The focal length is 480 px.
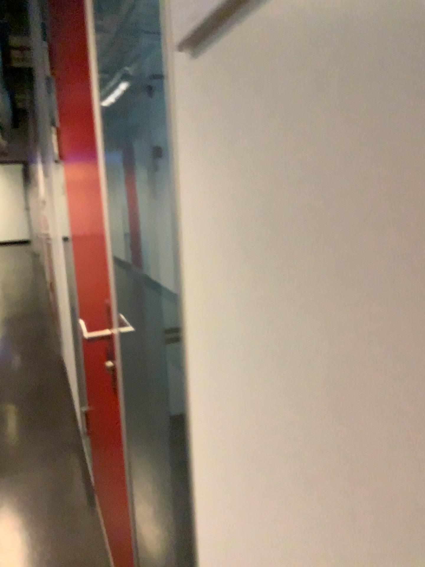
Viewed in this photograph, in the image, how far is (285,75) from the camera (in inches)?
11.3

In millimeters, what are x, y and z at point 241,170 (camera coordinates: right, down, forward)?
(23, -83, 371)

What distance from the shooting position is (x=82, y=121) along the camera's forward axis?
1.06m

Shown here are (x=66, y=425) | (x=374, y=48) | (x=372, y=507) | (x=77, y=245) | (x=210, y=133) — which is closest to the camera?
(x=374, y=48)

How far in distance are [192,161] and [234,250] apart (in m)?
0.12

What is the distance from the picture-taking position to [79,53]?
1003 mm

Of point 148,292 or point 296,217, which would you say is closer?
point 296,217

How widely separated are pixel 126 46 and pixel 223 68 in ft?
1.97

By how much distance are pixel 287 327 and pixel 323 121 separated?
0.13 meters

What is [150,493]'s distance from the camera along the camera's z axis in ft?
3.46

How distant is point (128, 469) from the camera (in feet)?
3.55

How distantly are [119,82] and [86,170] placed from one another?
0.25 metres

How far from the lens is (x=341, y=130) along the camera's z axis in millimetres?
244

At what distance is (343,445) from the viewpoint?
0.27 m

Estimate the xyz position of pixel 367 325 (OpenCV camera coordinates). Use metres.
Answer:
(0.08, 0.02, 0.23)

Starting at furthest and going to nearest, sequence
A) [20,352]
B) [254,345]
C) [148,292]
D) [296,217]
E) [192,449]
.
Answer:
1. [20,352]
2. [148,292]
3. [192,449]
4. [254,345]
5. [296,217]

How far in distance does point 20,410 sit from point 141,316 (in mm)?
2531

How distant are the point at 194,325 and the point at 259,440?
141mm

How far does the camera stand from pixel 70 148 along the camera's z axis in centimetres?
113

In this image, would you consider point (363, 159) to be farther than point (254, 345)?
No

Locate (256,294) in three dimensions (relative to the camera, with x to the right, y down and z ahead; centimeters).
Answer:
(3, 1, 36)

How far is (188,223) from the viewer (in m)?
0.48

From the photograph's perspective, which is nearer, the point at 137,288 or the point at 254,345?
the point at 254,345
